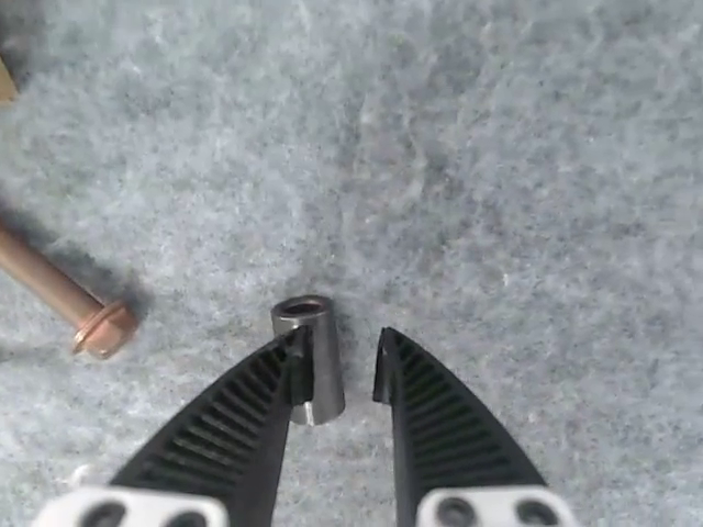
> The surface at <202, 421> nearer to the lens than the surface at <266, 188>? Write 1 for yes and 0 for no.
1
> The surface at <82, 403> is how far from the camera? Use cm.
17
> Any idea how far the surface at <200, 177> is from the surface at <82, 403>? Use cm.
9
